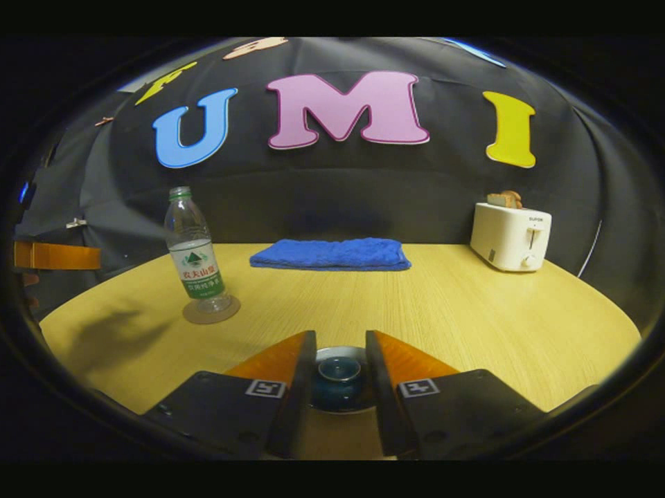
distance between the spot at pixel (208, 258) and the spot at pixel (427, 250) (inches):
18.6
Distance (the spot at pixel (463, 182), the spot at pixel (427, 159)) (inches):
4.6
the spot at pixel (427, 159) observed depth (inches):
16.1
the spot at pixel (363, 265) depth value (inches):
16.2
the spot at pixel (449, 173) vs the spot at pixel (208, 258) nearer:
spot at pixel (208, 258)
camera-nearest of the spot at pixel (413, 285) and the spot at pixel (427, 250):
spot at pixel (413, 285)
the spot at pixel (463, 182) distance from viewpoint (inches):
16.6
